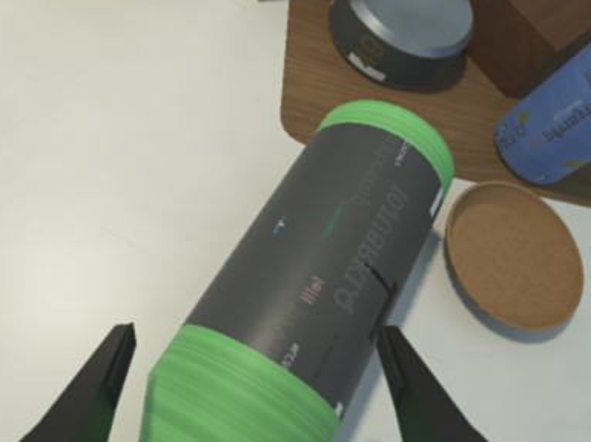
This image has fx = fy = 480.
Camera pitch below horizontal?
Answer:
60 deg
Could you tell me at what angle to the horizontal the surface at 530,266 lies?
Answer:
0 deg
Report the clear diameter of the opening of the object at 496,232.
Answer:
3.3 inches
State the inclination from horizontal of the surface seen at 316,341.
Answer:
9 deg
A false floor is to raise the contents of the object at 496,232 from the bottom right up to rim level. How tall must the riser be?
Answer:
0.4 inches
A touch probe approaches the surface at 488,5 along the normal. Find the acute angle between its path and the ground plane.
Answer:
0 deg
